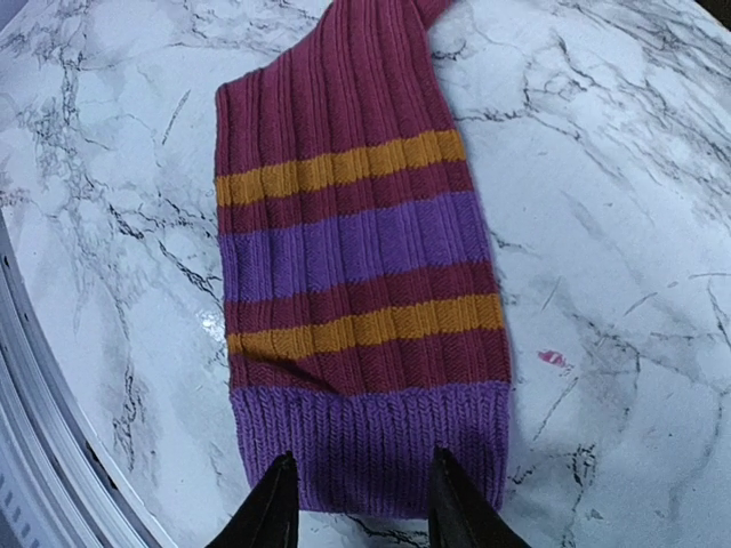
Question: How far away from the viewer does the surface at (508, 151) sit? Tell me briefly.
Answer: About 122 mm.

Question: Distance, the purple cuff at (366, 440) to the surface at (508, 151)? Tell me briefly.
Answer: Straight line: 102 mm.

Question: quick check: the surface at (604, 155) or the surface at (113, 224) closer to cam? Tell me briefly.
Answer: The surface at (604, 155), by the look of it.

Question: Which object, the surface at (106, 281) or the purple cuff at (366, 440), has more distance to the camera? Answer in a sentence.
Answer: The surface at (106, 281) is deeper.

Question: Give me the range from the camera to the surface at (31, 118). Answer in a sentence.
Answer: I'd estimate 193 mm.

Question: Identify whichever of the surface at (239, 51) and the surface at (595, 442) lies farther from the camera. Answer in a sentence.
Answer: The surface at (239, 51) is more distant.

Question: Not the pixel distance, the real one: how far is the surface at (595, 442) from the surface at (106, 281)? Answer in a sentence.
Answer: My estimate is 192 mm.

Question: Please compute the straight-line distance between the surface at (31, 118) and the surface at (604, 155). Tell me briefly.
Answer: Close to 328 mm.

